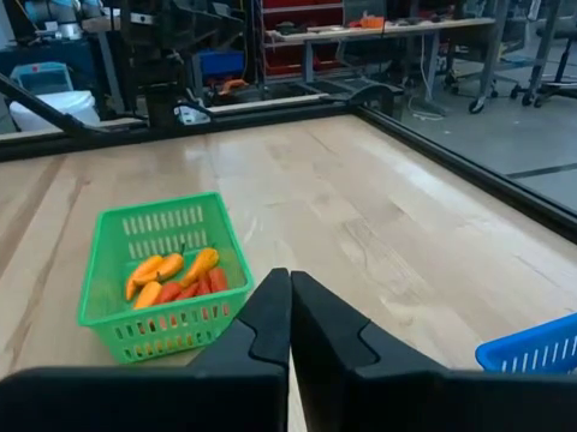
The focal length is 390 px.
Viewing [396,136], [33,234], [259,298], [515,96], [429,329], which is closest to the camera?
[259,298]

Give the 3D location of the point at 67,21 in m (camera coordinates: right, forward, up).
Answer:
(-1.463, 2.466, 1.296)

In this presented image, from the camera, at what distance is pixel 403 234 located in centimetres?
40.5

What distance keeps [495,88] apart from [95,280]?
4.690m

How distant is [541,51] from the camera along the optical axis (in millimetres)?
3624

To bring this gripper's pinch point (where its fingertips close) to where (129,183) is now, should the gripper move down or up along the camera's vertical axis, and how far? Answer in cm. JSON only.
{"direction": "up", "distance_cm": 6.6}

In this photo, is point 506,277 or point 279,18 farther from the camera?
point 279,18

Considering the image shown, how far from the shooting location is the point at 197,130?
70.9 cm

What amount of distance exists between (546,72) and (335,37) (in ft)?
7.468

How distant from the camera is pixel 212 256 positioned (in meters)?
0.349

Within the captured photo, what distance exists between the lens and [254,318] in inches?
2.90

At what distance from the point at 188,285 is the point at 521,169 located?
266.5 centimetres

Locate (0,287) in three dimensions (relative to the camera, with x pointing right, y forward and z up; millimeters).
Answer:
(-269, 340, -67)

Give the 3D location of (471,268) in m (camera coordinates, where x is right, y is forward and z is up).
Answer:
(0.160, 0.354, -0.046)

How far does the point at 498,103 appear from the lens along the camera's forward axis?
377.2 centimetres

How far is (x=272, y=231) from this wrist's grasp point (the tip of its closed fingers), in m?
0.306

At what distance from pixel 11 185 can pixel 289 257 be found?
0.450 m

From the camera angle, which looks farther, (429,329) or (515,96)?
(515,96)

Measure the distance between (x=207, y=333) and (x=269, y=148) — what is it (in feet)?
1.358

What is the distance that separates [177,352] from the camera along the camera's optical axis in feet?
0.902

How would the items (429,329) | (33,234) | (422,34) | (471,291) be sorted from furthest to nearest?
(422,34), (33,234), (471,291), (429,329)

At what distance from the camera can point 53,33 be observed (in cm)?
243.6

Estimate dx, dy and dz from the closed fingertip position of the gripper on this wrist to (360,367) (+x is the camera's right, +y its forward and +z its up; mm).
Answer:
(9, -50, -3)

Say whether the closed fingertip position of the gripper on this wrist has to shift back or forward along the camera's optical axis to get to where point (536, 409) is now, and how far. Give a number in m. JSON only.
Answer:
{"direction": "back", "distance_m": 0.071}

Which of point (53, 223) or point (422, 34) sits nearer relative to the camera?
point (53, 223)

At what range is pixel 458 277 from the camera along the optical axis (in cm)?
34.3

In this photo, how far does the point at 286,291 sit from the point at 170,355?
21.8cm
